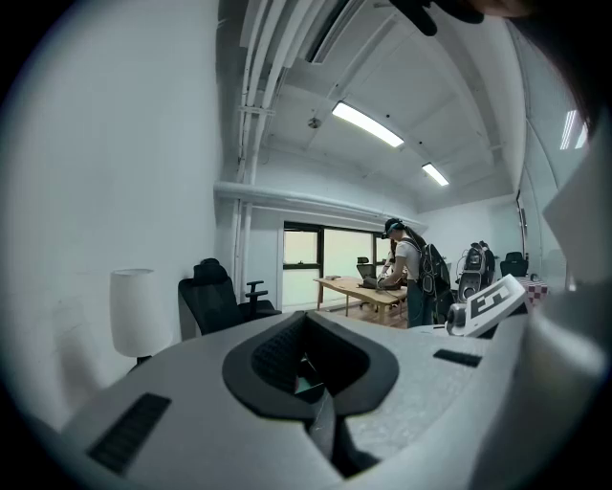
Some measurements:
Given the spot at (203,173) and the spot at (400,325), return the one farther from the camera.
spot at (400,325)
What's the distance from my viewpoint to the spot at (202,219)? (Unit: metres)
1.40
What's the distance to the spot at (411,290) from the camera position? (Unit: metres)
1.22
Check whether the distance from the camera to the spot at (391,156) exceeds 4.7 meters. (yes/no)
no
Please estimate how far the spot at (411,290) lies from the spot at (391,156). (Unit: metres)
2.95
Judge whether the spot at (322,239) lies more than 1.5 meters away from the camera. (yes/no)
yes
